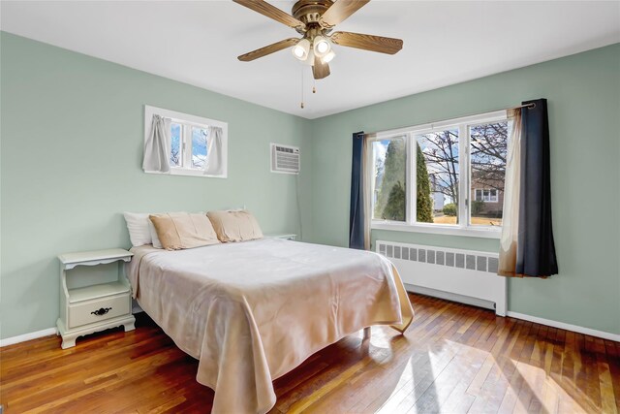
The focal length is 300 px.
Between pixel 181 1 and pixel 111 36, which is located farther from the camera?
pixel 111 36

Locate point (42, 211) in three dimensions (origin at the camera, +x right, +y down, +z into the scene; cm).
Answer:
(-229, 4, 257)

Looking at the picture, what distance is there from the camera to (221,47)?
265 cm

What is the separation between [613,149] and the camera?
2.53 m

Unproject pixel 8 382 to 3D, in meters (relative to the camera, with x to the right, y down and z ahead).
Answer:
(-1.94, 1.13, 1.93)

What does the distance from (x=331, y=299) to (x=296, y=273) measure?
1.02 ft

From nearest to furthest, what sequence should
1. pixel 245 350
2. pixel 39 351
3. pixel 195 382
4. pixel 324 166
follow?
1. pixel 245 350
2. pixel 195 382
3. pixel 39 351
4. pixel 324 166

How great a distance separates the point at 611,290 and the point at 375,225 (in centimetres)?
236

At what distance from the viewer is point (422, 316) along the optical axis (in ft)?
10.0

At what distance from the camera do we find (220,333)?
1.59 metres

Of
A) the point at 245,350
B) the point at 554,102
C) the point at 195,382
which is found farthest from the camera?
the point at 554,102

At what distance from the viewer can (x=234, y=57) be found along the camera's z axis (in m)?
2.86

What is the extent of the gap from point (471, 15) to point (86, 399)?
11.7 ft

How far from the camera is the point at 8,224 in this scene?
7.92 ft

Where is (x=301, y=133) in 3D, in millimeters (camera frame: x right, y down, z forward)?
(-134, -1201, 4891)

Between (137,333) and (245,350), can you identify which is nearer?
(245,350)

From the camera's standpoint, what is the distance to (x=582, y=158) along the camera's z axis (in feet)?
8.75

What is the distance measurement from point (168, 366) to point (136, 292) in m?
0.83

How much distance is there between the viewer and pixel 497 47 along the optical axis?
2625mm

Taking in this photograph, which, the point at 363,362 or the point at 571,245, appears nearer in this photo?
the point at 363,362

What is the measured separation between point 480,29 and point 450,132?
138cm

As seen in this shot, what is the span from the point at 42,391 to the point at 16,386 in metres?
0.21

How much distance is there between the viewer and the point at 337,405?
5.66 ft
